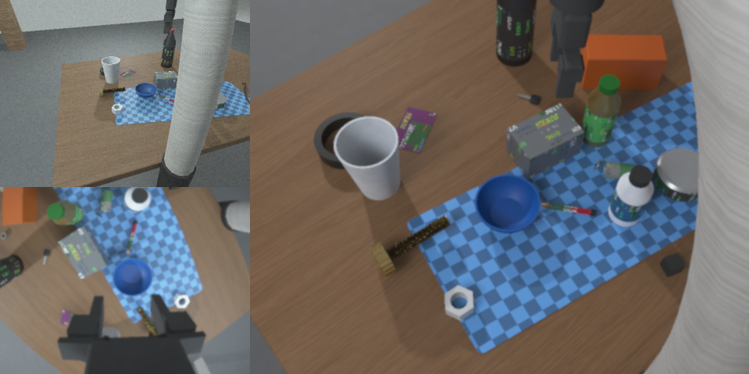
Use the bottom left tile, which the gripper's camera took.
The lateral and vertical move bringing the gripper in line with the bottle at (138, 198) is 2.9 cm to the right and 12.4 cm up.
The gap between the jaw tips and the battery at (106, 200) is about 28.3 cm.
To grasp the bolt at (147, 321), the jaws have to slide right.
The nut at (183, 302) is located 35.0 cm from the end effector's fingertips.
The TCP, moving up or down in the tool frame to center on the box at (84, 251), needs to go 1.6 cm up.
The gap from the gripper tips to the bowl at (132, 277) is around 28.1 cm.
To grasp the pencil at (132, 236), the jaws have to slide right.
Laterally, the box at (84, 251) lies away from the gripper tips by 7.9 cm to the left.
